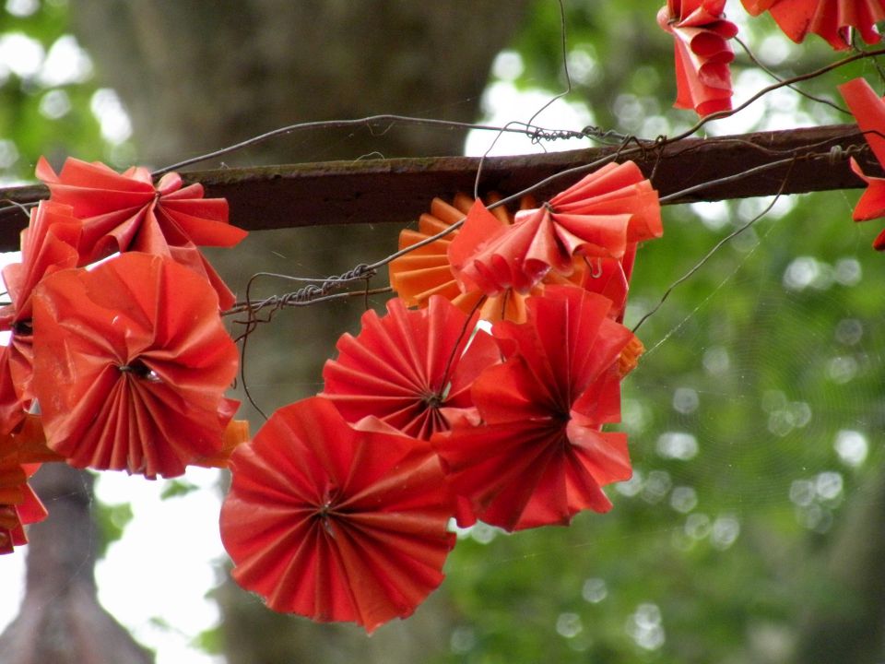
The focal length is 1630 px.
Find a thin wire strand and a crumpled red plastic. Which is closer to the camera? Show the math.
Thin wire strand: at (711, 254), depth ~ 71.1 cm
Crumpled red plastic: at (544, 417), depth ~ 62.0 cm
Depths: 62.0 < 71.1
Closer: crumpled red plastic
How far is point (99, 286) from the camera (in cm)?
61.4
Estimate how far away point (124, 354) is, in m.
0.61
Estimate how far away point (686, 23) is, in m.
0.72
